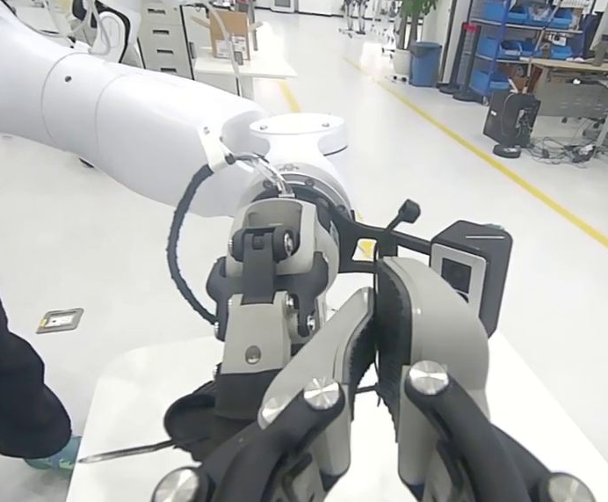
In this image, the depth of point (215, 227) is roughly 2.28 m.
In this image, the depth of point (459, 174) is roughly 2.94 m.
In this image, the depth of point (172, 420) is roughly 0.14 m.
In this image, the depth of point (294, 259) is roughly 0.17 m.
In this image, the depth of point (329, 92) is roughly 4.79 m.
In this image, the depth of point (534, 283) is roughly 1.81 m.
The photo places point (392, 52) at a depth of 6.00 m.
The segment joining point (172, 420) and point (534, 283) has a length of 2.07 m.
